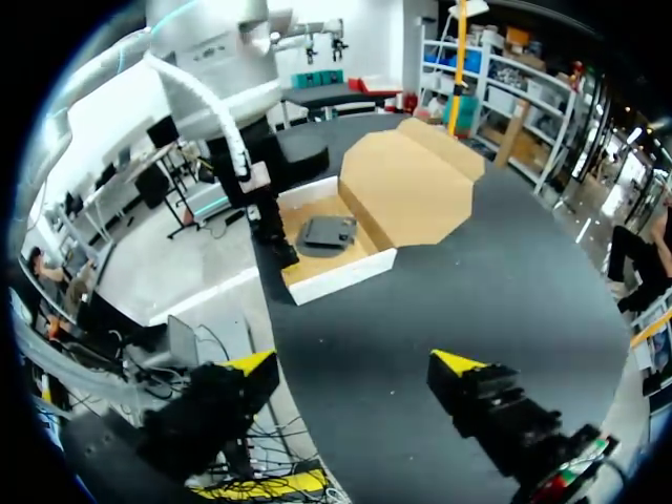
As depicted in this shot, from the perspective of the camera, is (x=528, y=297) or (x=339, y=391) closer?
(x=339, y=391)

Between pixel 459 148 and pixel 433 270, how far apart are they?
0.20 m

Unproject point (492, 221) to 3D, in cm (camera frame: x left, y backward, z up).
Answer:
(-28.7, -37.2, 9.9)

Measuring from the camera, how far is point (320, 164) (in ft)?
0.65

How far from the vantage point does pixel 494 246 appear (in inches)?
13.13

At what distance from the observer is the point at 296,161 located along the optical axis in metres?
0.18

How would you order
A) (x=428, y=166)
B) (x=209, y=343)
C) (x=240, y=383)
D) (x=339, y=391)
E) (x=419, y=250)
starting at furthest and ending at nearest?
(x=209, y=343) → (x=419, y=250) → (x=428, y=166) → (x=339, y=391) → (x=240, y=383)

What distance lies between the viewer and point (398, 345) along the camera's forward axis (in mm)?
248

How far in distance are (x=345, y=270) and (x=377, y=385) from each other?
142 mm

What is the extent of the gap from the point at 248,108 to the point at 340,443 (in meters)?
0.32

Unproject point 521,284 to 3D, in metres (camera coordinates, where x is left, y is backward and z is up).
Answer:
(-0.285, -0.287, -0.024)

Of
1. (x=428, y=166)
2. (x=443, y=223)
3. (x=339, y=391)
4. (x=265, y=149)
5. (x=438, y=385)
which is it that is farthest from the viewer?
(x=428, y=166)

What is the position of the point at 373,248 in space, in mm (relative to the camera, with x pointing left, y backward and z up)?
(-33, -331, 32)

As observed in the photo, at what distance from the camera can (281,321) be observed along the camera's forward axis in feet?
0.89

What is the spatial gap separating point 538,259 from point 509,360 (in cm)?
22.7

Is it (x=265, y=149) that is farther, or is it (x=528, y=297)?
(x=528, y=297)

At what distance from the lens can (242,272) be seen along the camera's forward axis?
4.155 ft

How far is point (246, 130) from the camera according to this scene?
13.7 centimetres

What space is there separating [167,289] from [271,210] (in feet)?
5.42

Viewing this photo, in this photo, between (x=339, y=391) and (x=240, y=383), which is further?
(x=339, y=391)

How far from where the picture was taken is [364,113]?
2.99 m

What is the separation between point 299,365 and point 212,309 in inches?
46.50

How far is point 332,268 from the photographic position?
12.30 inches
